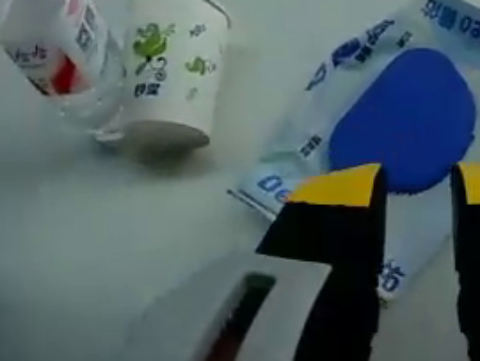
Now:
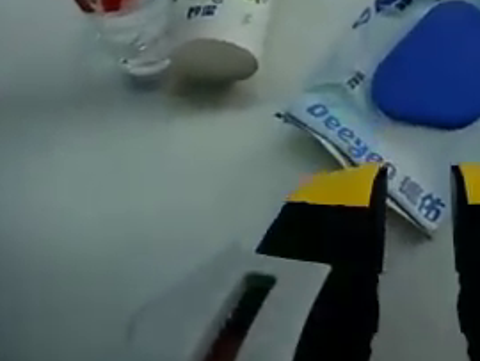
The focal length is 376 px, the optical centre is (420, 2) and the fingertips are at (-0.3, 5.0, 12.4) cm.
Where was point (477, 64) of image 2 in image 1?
[442, 118]
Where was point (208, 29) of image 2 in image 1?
[153, 109]
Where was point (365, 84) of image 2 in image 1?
[321, 148]
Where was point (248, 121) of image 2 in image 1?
[205, 191]
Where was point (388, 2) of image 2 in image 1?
[347, 54]
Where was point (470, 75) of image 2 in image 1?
[435, 130]
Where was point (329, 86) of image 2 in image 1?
[283, 154]
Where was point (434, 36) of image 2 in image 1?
[396, 89]
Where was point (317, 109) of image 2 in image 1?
[270, 182]
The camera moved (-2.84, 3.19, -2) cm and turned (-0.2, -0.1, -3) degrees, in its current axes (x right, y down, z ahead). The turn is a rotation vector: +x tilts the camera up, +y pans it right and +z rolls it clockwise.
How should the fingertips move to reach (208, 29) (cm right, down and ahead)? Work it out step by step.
Same point in image 1: (153, 109)
Lens distortion: too large to triangulate
Depth ≈ 16.6 cm
Right of the camera ≈ -10.6 cm
Down from the camera ≈ 1.4 cm
Offset = (right, down, depth) - fingertips = (-10.6, 1.4, 16.6) - (-0.3, 5.0, 12.4) = (-10.3, -3.6, 4.2) cm
Would the fingertips close on that exact spot? no
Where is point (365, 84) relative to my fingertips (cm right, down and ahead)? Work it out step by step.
Same point in image 1: (321, 148)
Lens distortion: too large to triangulate
Depth ≈ 21.9 cm
Right of the camera ≈ -3.3 cm
Down from the camera ≈ 4.9 cm
Offset = (right, down, depth) - fingertips = (-3.3, 4.9, 21.9) - (-0.3, 5.0, 12.4) = (-3.0, -0.1, 9.5) cm
Would the fingertips close on that exact spot? no
